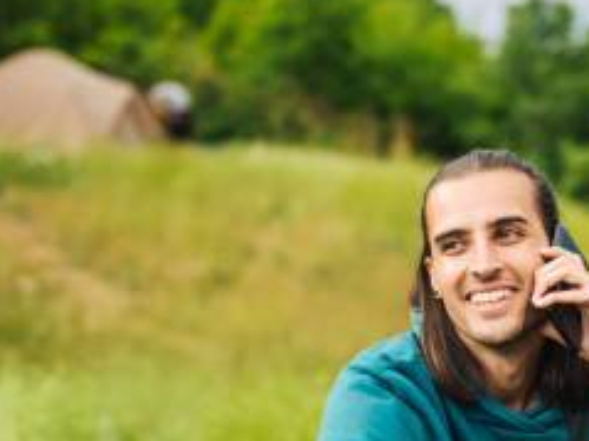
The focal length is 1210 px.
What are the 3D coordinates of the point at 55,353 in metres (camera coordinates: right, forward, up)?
(-2.06, 10.79, -1.16)

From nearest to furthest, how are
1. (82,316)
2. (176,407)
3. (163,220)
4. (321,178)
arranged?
(176,407)
(82,316)
(163,220)
(321,178)

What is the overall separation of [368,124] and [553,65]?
29.6 feet

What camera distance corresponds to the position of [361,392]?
2.35 m

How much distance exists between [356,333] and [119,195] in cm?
514

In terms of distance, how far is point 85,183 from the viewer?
17842 mm

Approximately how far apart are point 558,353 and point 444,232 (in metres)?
0.37

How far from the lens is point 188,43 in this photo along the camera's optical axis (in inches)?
1513

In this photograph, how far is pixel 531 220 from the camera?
8.54 ft

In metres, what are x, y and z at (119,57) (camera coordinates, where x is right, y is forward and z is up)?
(-4.48, 32.71, 4.18)

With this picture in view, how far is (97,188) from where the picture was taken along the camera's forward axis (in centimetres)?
1774

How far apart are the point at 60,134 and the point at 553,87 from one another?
63.3 feet

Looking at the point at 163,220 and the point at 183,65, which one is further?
the point at 183,65

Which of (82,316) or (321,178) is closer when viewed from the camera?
(82,316)

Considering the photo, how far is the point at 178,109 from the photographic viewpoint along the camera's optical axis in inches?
1196

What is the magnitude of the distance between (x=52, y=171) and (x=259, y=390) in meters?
10.7

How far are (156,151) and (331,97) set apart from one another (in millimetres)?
15712

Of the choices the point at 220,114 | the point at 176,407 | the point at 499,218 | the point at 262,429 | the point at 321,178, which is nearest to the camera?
the point at 499,218

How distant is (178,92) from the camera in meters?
30.6

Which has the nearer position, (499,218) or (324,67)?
(499,218)

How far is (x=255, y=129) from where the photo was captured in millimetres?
32877

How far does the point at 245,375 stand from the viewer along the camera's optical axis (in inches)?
384

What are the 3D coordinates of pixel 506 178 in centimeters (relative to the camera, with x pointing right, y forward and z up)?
(46, 261, 9)
